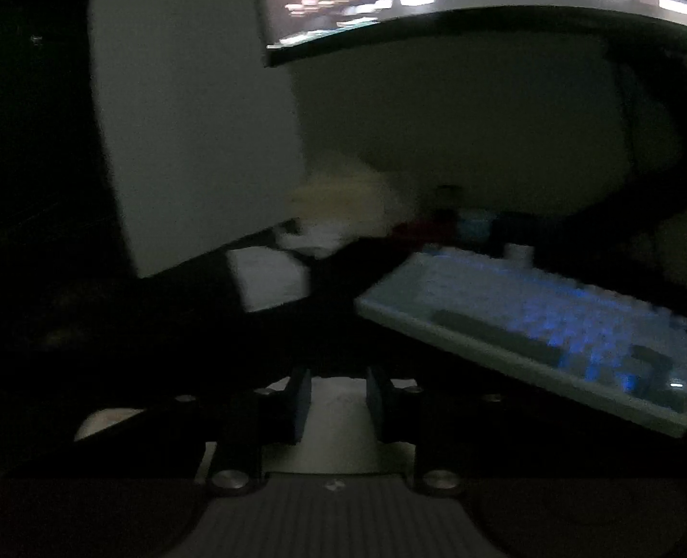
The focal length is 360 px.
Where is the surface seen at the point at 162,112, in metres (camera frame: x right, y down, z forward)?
(-0.516, -0.485, 0.862)

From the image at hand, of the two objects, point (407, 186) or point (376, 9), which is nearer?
point (376, 9)

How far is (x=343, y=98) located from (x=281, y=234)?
282 millimetres

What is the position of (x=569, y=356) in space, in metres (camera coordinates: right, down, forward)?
(0.168, 0.055, 0.225)

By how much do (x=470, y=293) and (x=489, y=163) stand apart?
26.6 cm

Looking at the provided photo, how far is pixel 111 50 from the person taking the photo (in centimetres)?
73.6

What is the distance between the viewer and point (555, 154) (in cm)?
40.0

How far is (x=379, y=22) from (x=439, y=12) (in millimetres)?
55

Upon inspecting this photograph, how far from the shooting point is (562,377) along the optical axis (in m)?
0.213

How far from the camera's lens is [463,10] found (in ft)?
0.646

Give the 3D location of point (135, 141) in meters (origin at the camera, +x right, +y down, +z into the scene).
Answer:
(-0.605, -0.409, 0.870)

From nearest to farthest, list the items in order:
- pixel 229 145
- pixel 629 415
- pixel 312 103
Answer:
pixel 629 415 → pixel 312 103 → pixel 229 145

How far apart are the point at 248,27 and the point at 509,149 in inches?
24.54

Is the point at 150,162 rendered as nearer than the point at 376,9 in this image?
No

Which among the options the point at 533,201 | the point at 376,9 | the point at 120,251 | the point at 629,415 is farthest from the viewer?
the point at 120,251

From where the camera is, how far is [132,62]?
772mm

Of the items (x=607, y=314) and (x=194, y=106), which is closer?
(x=607, y=314)

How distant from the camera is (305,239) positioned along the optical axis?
502 millimetres

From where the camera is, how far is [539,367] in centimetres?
22.6

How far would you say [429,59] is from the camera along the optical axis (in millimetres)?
464

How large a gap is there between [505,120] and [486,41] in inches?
4.71

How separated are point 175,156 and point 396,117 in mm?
688

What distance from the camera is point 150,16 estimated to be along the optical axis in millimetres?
724
